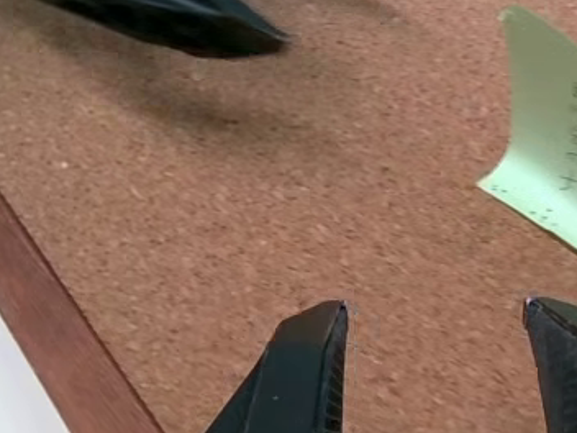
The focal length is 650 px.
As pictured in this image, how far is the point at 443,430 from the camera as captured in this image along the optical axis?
15.7 cm

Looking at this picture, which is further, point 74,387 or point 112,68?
point 112,68

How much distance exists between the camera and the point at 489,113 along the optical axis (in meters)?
0.23

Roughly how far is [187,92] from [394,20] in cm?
8.9

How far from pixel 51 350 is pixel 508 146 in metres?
0.15

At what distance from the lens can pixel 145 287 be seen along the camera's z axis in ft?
0.63

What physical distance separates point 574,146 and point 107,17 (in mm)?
151

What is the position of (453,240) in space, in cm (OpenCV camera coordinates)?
(5.1, 0.7, 19.4)

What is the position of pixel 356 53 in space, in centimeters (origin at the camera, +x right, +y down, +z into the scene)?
(2.7, -6.3, 25.4)

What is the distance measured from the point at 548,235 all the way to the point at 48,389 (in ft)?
0.49

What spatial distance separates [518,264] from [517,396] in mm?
43

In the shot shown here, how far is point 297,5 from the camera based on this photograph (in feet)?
0.90

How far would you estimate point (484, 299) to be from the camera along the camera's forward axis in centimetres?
18.0

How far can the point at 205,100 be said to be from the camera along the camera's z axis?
241mm

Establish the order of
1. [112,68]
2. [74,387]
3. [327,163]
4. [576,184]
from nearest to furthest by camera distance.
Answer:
[74,387], [576,184], [327,163], [112,68]

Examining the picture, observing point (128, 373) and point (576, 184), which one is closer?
point (128, 373)

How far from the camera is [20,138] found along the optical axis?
23.5 cm

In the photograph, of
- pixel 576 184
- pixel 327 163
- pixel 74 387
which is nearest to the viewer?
pixel 74 387

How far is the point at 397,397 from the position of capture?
0.16m

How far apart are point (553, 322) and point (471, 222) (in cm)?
11.3

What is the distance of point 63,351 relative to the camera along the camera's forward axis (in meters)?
0.18

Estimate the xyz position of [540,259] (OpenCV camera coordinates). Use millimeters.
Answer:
(76, 13, 187)
